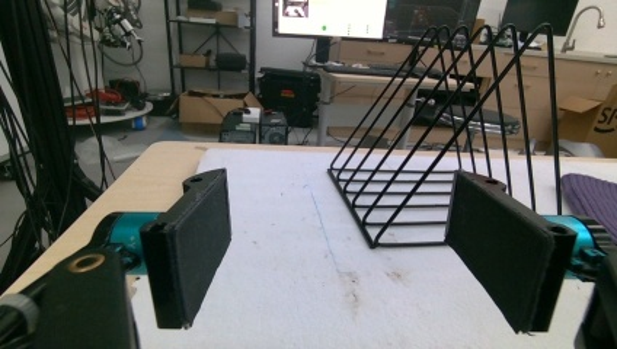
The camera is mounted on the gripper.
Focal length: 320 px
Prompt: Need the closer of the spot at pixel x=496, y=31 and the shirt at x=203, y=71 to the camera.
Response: Not in the image.

Prompt: Please determine whether the spot at pixel x=223, y=103 is closer to the camera than the spot at pixel x=336, y=71. Yes or no?
Response: No.

